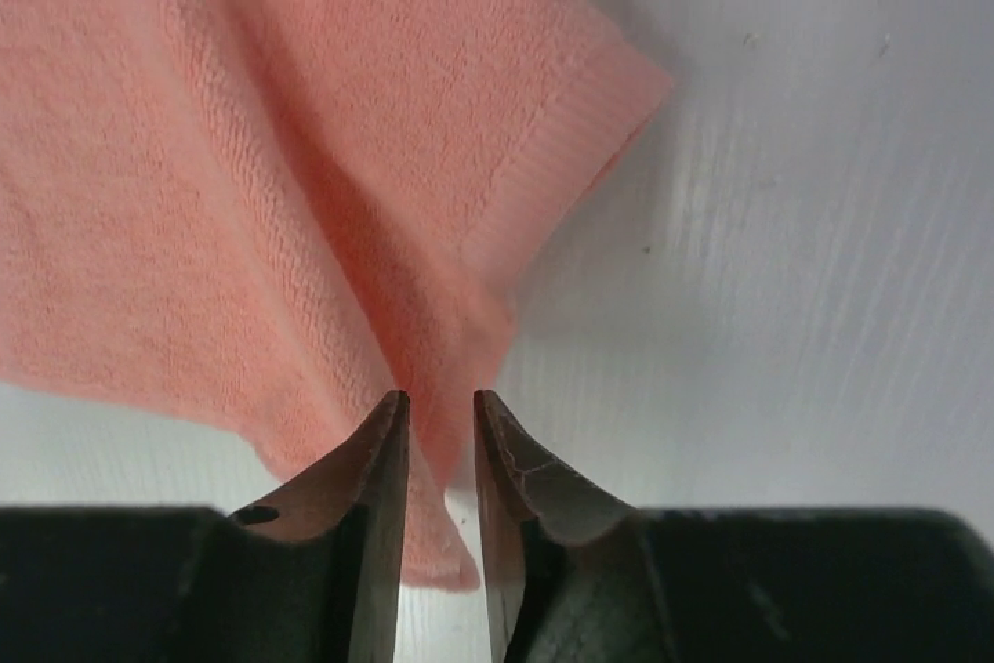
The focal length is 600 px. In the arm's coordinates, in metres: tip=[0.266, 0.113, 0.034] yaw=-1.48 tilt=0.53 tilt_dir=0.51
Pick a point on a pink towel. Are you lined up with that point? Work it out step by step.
Pink towel: at (218, 200)
Where the gripper would land: (456, 366)
Error right in the image ≈ -0.069 m
Error up in the image ≈ 0.043 m
Image right, in the arm's axes = (cos(yaw), sin(yaw)) = (cos(-1.48), sin(-1.48)) = (0.091, -0.996)
Image up, in the arm's axes = (-sin(yaw), cos(yaw)) = (0.996, 0.091)
Move = error right * image right + error up * image up = -0.069 * (0.091, -0.996) + 0.043 * (0.996, 0.091) = (0.037, 0.073) m
Target = tip + move = (0.266, 0.113) + (0.037, 0.073) = (0.303, 0.186) m
Distance to move = sqrt(0.037^2 + 0.073^2) = 0.082 m
Lined up (within 0.02 m)? 0.082 >= 0.02, so no
